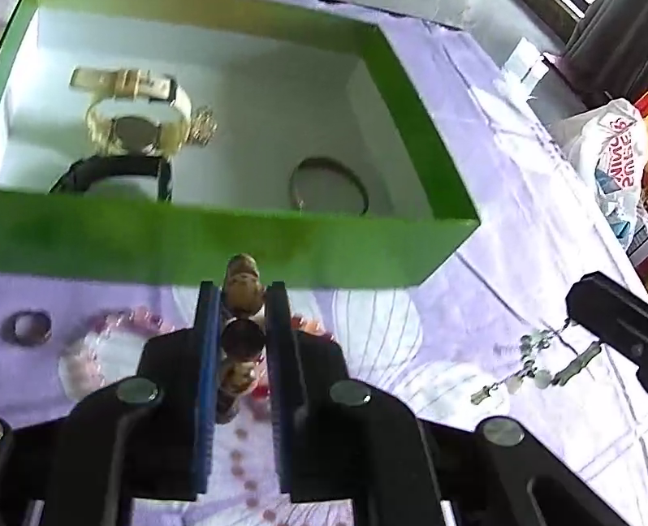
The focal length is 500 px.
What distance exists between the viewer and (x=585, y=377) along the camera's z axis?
0.361 m

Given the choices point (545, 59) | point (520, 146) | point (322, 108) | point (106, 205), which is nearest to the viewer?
point (106, 205)

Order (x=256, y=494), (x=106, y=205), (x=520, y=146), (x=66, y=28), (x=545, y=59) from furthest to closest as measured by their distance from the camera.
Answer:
1. (x=545, y=59)
2. (x=520, y=146)
3. (x=66, y=28)
4. (x=256, y=494)
5. (x=106, y=205)

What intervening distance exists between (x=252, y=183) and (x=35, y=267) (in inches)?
6.09

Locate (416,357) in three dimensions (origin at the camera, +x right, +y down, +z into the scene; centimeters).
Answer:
(5.9, 6.0, 30.9)

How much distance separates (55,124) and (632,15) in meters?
2.444

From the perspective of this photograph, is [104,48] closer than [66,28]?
No

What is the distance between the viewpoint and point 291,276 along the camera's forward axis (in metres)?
0.284

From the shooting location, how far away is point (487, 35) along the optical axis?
1.940 m

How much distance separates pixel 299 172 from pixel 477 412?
207 millimetres

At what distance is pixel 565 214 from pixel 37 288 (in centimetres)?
47.3

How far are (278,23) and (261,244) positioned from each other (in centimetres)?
20.8

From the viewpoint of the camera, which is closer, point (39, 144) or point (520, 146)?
point (39, 144)

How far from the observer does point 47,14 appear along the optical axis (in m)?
0.291

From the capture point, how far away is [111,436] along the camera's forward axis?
2.77 inches

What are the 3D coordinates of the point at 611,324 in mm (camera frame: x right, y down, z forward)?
(115, 29, 175)

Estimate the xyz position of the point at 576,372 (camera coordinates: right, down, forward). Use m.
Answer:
(0.105, 0.049, 0.186)

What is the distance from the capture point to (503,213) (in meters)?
0.430

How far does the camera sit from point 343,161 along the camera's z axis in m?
0.377

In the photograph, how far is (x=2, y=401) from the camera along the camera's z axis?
19.4cm

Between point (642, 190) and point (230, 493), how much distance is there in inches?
59.91

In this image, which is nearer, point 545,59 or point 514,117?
point 514,117

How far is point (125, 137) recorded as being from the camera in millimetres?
284
